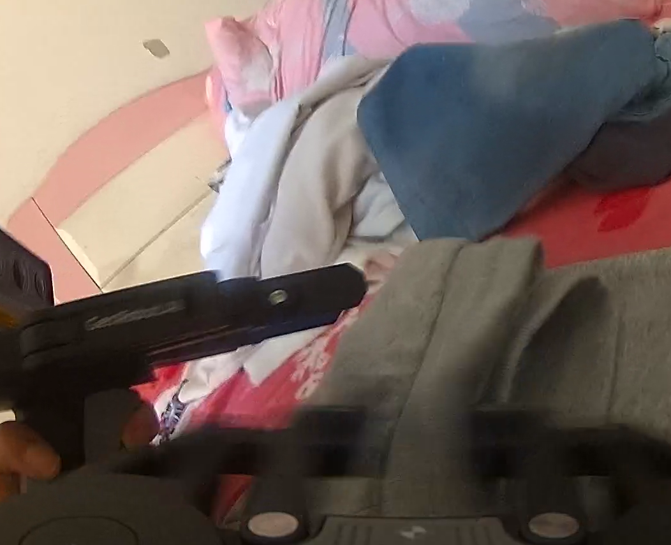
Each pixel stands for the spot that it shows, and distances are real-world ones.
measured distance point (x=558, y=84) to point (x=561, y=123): 4.1 cm
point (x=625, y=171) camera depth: 34.8 cm
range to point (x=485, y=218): 37.3 cm
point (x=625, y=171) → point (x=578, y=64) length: 10.9 cm
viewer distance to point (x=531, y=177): 36.5 cm
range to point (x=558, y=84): 36.4 cm
